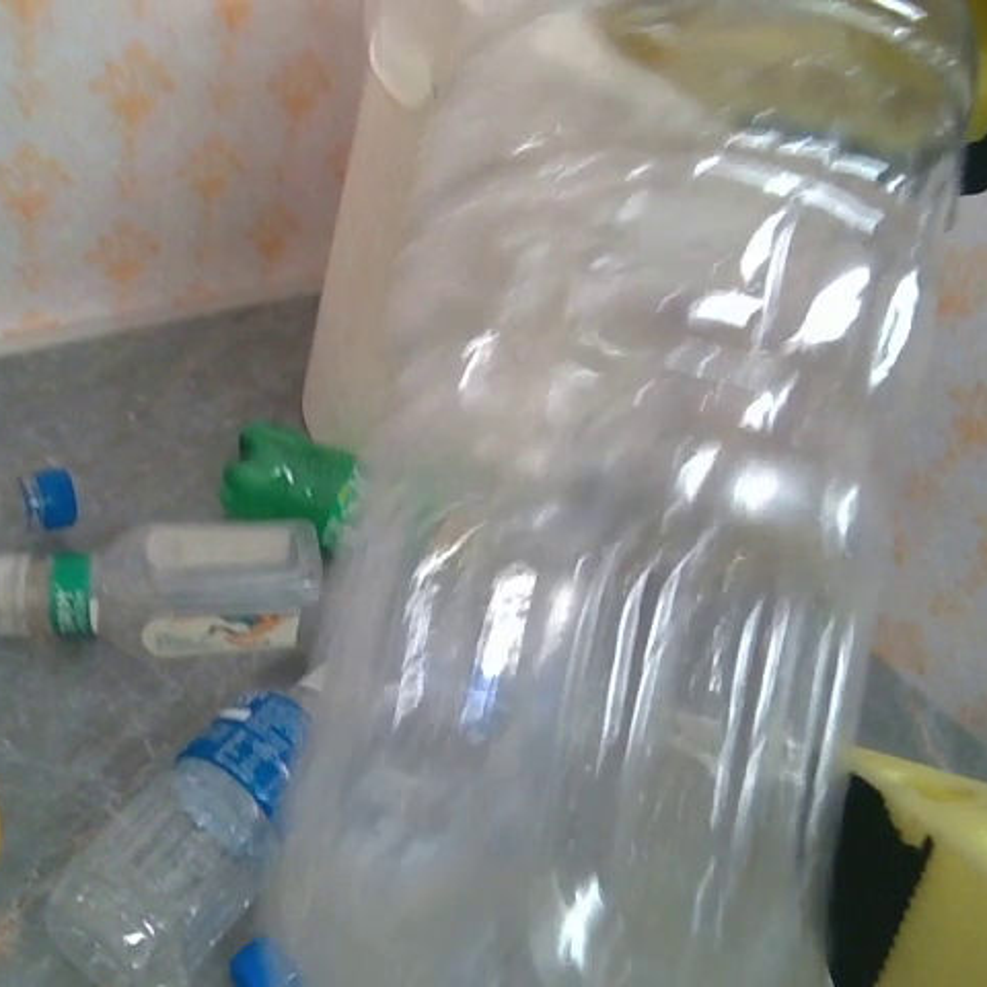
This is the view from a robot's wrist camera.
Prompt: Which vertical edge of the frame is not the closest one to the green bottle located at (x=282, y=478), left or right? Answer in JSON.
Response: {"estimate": "right"}

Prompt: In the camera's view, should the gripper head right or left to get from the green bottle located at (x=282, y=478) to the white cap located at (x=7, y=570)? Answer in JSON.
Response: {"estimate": "left"}

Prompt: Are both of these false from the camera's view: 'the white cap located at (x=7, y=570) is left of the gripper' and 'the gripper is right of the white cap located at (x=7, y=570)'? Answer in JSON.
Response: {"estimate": "no"}

